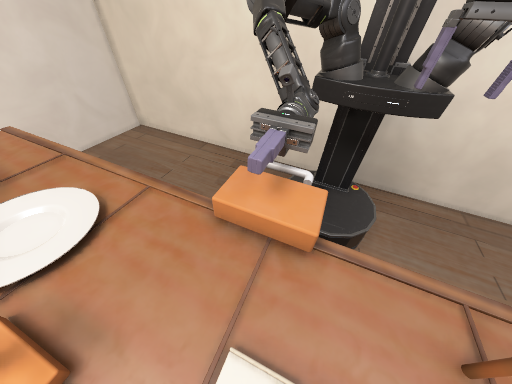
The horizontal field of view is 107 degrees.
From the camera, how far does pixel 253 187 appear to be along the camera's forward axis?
339mm

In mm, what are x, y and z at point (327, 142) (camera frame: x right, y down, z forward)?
(419, -290, 1110)

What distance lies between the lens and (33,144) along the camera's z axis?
0.510m

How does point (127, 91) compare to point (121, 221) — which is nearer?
point (121, 221)

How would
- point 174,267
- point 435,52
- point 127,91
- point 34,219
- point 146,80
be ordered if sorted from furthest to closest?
point 127,91, point 146,80, point 435,52, point 34,219, point 174,267

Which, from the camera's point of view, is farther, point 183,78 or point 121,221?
point 183,78

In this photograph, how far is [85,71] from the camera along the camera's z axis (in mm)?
1757

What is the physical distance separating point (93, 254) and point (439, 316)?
19.59 inches

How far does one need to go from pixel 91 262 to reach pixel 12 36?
2164 millimetres

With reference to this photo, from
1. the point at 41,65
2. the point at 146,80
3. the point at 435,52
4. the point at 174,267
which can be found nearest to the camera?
the point at 174,267

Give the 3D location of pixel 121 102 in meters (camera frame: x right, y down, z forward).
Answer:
(-1.510, -1.005, 2.128)

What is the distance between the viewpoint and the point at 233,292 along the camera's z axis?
26.0 centimetres

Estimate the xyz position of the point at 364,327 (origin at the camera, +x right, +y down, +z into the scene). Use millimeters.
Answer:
(136, 169, 237)

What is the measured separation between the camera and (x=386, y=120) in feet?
4.458

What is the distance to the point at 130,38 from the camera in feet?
5.769

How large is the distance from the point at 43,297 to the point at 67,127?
2236 millimetres

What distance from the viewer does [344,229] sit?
103.2 cm

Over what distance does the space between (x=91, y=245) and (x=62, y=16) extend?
7.611 feet

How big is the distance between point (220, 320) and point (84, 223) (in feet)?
0.905

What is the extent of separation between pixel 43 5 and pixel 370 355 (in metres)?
2.625

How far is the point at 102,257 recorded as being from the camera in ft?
0.945

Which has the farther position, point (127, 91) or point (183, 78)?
point (127, 91)

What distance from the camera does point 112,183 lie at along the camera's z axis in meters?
0.411
